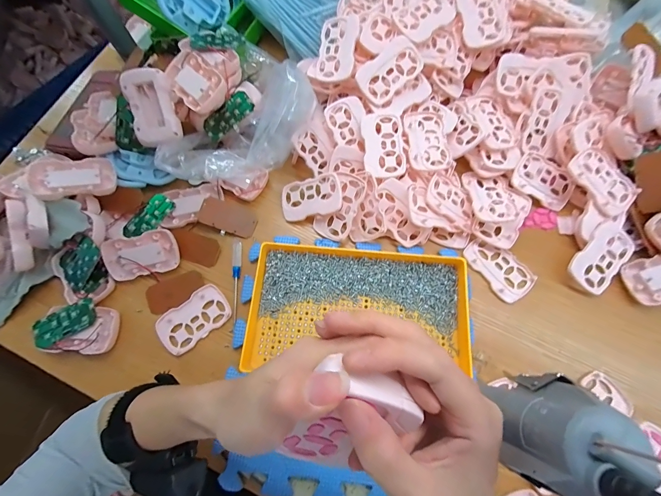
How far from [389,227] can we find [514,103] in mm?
253

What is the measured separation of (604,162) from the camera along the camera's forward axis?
0.40 m

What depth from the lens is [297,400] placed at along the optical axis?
12.7 centimetres

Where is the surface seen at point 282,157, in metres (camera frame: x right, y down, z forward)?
(-0.065, -0.121, 0.409)

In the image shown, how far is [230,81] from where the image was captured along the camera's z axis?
41.4cm

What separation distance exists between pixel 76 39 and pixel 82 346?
123.3 centimetres

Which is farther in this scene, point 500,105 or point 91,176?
point 500,105

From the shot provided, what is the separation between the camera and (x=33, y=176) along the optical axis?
368 millimetres

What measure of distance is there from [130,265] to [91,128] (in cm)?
19.1

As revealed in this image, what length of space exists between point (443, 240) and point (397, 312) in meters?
0.12

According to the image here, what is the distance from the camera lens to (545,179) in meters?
0.41

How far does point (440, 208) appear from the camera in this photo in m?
0.39

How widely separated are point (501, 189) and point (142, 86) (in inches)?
18.75

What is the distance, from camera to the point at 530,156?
1.337 ft

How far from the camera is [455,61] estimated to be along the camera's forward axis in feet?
1.40

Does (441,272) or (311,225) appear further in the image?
(311,225)

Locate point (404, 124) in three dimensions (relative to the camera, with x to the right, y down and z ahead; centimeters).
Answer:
(9.9, -16.6, 40.7)

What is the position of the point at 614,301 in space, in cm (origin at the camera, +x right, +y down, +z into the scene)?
(36.0, 6.8, 38.6)

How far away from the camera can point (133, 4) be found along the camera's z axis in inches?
18.18

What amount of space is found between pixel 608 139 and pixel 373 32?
1.111ft

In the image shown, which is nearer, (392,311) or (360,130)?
(392,311)
